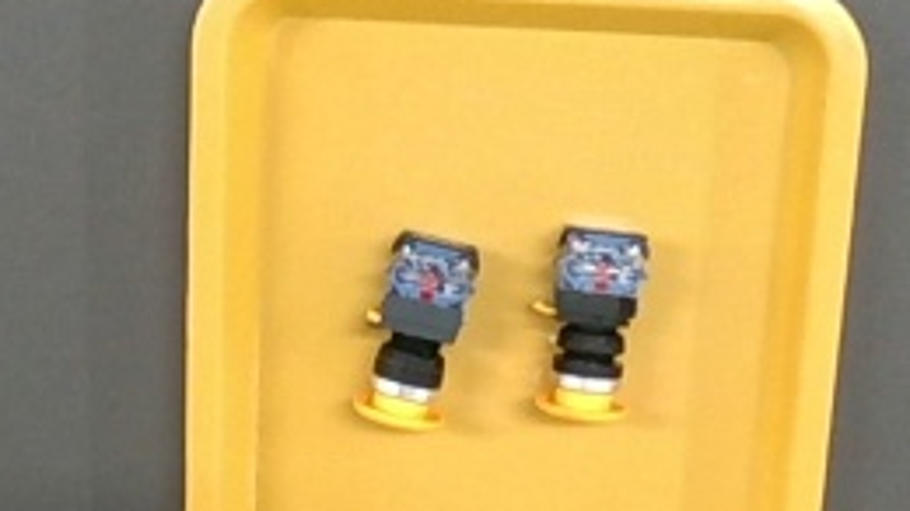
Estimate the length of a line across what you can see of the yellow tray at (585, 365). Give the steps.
Actual span ≈ 26.4 cm
Edge pixels: (188, 344), (831, 378)
Span in pixels = √((831 - 188)² + (378 - 344)²) = 644 px
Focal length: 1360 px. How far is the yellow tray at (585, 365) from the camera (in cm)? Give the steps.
Depth = focal length × actual span / span in pixels = 1360 × 26.4 / 644 = 55.8 cm
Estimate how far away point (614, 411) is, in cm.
55.5
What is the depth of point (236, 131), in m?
0.547
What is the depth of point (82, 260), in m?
0.585
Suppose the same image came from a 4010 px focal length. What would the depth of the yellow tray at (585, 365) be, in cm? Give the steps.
Depth = focal length × actual span / span in pixels = 4010 × 26.4 / 644 = 164.4 cm
